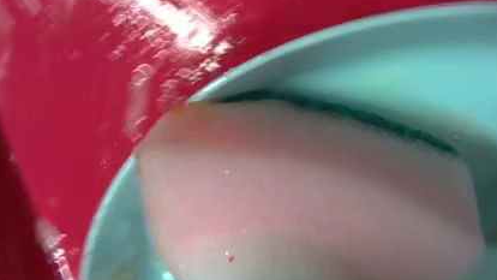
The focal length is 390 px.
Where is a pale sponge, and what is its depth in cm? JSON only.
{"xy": [307, 216], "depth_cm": 7.1}
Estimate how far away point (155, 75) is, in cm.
9.8
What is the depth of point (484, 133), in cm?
8.3
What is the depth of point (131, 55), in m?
0.097
